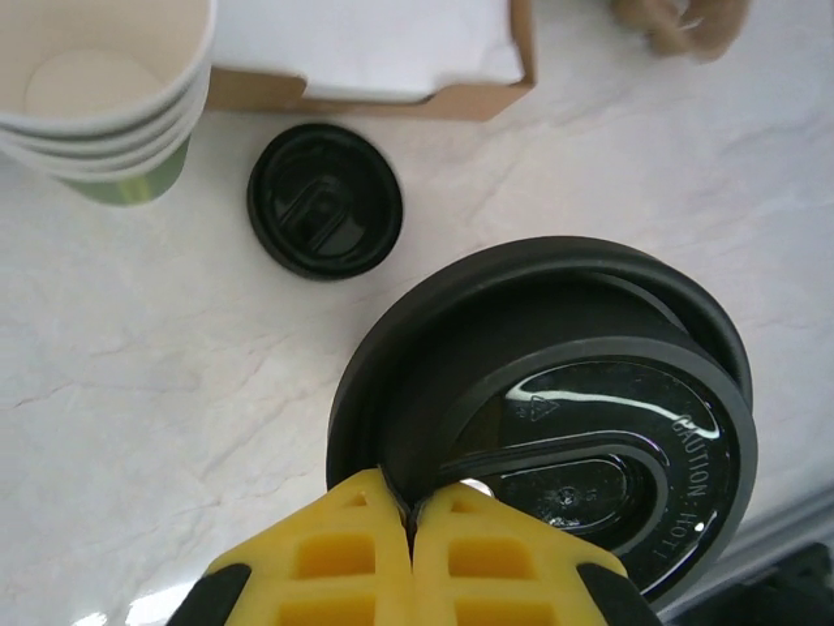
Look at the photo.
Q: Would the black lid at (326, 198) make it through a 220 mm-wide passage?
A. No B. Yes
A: B
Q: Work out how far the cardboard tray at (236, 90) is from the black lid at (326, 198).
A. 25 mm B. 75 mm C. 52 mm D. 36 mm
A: B
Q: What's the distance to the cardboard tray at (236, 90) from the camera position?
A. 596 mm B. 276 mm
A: B
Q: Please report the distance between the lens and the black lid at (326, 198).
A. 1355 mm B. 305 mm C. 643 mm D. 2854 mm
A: B
